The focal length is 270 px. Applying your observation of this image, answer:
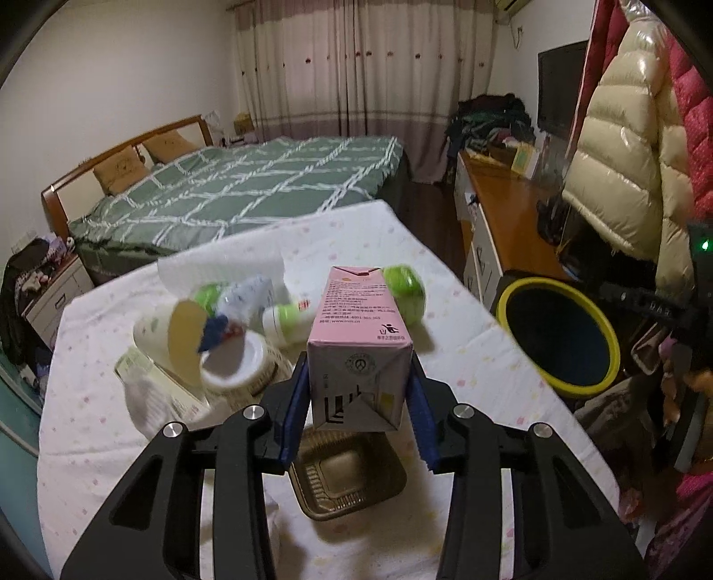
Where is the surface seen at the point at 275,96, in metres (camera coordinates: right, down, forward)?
(-0.916, -2.300, 2.500)

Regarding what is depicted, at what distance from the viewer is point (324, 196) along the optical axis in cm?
96.6

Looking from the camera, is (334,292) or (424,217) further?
(424,217)

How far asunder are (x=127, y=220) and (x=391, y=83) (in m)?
2.654

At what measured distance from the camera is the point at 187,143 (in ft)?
6.468

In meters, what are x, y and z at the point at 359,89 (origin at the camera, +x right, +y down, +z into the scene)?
(0.062, -2.164, 2.311)

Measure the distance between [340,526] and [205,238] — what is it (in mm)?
961

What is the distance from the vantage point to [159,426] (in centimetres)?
12.2

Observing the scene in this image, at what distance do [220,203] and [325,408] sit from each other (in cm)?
123.0

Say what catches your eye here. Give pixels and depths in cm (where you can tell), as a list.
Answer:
- yellow-rimmed dark bin [559, 335]: 41.6 cm
- brown plastic tray [352, 482]
- pink milk carton [361, 330]: 10.6 cm
- white-clothed table [468, 357]: 24.7 cm
- wooden desk [504, 205]: 96.8 cm
- open white cup [232, 362]: 19.2 cm

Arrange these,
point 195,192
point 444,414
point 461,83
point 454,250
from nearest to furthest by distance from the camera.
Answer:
point 444,414 < point 195,192 < point 454,250 < point 461,83

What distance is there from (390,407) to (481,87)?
10.584 ft

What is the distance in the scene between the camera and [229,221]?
3.013 ft

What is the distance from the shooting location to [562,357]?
39.4cm

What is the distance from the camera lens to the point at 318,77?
7.544ft

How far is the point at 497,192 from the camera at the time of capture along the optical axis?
108.9cm

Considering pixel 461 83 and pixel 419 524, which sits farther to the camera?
pixel 461 83

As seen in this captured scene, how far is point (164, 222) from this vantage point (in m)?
1.008
